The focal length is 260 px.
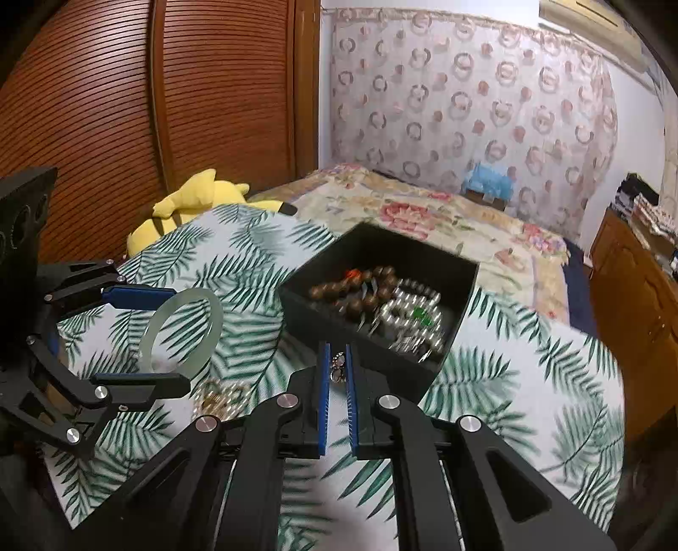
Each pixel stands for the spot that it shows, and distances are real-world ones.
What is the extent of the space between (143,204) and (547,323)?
44.83 inches

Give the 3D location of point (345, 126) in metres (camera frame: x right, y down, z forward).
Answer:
(0.065, -1.363, 1.943)

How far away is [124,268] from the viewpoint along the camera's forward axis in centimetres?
30.0

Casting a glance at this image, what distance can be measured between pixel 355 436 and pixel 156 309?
0.17 metres

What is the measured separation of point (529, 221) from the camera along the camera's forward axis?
4.933ft

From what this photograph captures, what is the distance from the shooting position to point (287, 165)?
127.7 centimetres

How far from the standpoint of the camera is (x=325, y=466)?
0.14 meters

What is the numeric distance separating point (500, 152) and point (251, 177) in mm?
1649

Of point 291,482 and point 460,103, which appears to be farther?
point 460,103

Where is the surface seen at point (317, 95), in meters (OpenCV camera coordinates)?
(-0.177, -1.662, 1.829)

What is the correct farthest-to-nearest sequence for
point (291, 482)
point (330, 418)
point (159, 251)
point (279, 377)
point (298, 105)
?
point (298, 105) → point (159, 251) → point (279, 377) → point (330, 418) → point (291, 482)

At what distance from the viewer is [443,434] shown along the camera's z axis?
0.226ft

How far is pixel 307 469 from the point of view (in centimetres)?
14.1

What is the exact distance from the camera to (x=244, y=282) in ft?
0.92

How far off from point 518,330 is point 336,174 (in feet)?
4.16

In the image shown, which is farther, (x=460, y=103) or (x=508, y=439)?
(x=460, y=103)

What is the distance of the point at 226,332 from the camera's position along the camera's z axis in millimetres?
228

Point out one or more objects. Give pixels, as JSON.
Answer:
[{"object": "pearl strand", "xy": [406, 321]}, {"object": "small metallic trinket", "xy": [337, 366]}]
